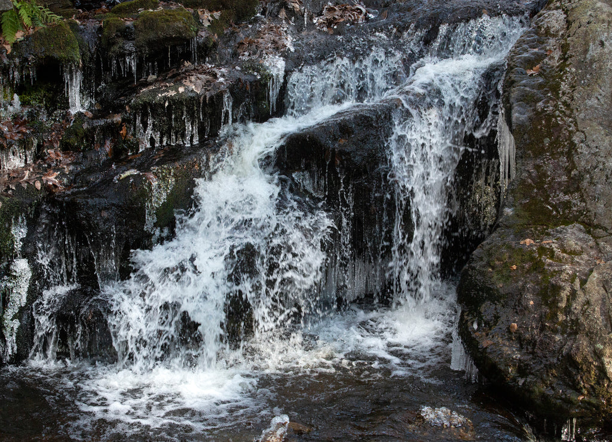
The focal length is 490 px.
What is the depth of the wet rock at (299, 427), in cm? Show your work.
Opposite edges: (288, 424), (310, 431)
True size: about 20.0 cm
Size in pixels = sqrt((310 - 288)^2 + (431 - 424)^2) = 23 px
Distance = focal length * true size / size in pixels = 490 * 20.0 / 23 = 426.1 cm
